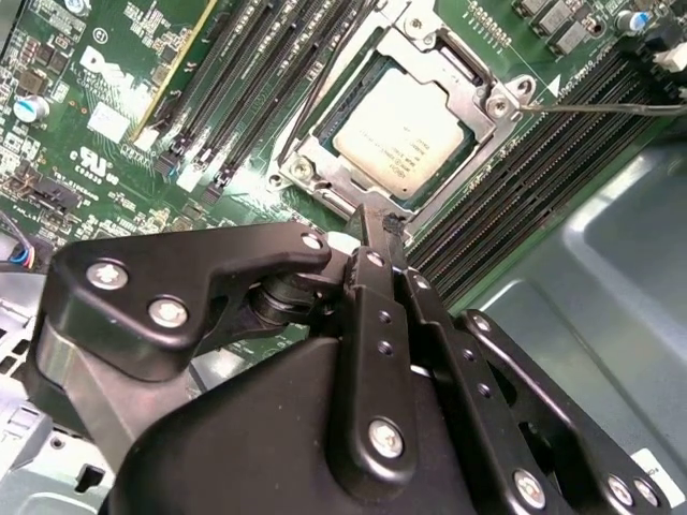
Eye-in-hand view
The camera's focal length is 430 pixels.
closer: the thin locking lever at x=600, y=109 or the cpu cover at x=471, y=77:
the thin locking lever
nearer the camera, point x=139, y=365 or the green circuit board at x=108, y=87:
point x=139, y=365
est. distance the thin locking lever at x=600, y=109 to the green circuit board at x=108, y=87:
18 cm
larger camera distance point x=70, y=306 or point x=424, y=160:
point x=424, y=160
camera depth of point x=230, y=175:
18 cm
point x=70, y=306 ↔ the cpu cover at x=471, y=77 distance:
16 cm
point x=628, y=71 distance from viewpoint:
17 cm
